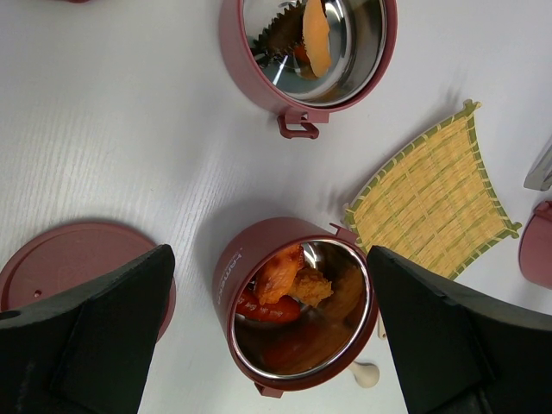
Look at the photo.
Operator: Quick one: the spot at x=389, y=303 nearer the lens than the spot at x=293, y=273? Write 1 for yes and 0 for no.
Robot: 1
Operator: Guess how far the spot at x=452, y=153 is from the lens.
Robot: Roughly 42.1 centimetres
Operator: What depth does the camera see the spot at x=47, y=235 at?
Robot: Roughly 27.8 centimetres
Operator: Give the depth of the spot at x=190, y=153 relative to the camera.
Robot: Roughly 31.4 centimetres
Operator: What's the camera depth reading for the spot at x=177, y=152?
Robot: Roughly 30.9 centimetres
